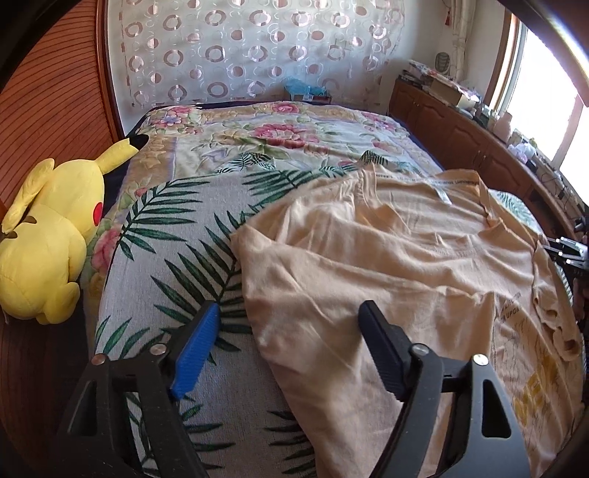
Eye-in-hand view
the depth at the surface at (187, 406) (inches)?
3.6 inches

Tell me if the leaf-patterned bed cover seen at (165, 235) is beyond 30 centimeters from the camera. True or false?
False

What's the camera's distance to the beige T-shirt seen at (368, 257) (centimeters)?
14.3 centimeters

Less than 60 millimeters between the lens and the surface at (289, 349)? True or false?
False

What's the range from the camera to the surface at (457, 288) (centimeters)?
13.8 centimeters

